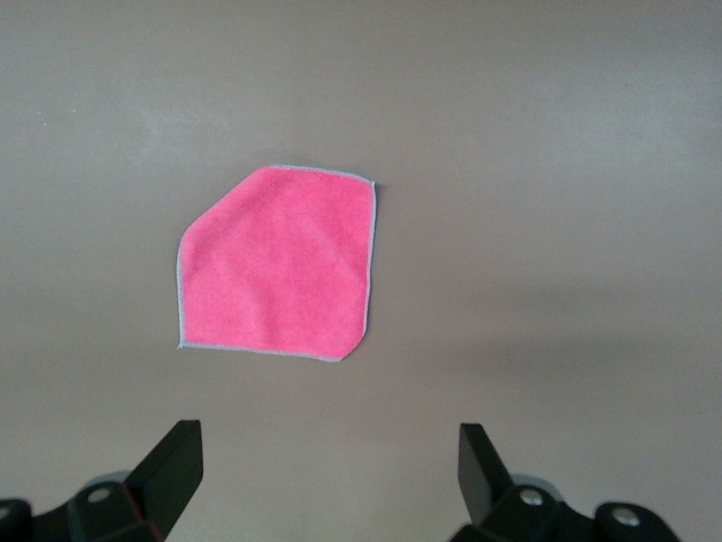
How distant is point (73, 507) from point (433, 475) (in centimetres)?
56.2

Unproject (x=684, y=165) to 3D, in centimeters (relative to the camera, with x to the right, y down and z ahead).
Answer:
(38.1, -12.8, 51.5)

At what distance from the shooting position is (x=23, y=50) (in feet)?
1.627

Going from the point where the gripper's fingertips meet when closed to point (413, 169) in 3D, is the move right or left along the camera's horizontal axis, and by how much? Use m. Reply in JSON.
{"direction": "right", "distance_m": 0.070}

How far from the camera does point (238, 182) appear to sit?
522 mm

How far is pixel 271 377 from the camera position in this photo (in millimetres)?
567

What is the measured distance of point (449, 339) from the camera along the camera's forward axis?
555 mm

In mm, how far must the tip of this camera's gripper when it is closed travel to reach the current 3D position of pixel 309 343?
399

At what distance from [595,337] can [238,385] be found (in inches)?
18.25

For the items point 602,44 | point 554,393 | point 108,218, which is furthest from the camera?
point 554,393

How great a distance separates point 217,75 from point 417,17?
238 millimetres

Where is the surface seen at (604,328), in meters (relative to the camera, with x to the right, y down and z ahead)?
(0.305, 0.070, 0.551)

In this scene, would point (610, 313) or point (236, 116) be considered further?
point (610, 313)

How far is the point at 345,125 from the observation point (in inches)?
20.07

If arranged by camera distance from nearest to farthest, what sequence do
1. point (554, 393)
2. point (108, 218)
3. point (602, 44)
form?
1. point (602, 44)
2. point (108, 218)
3. point (554, 393)

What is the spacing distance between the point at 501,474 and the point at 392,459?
1.679ft

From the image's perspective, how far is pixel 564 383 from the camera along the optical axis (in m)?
0.565

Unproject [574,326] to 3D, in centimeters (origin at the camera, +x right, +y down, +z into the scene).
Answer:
(26.8, 6.9, 55.1)

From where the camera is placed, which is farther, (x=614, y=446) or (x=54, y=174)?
(x=614, y=446)

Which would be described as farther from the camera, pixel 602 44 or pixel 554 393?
pixel 554 393

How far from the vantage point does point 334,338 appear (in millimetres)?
554

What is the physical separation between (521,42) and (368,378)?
441 millimetres

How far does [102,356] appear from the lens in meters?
0.563

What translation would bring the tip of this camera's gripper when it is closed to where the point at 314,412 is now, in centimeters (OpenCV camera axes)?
(-5.5, 12.5, 41.1)

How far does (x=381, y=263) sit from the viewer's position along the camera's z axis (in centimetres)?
53.9

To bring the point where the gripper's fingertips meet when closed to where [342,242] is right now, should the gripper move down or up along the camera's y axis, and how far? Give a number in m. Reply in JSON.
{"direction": "up", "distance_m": 0.097}
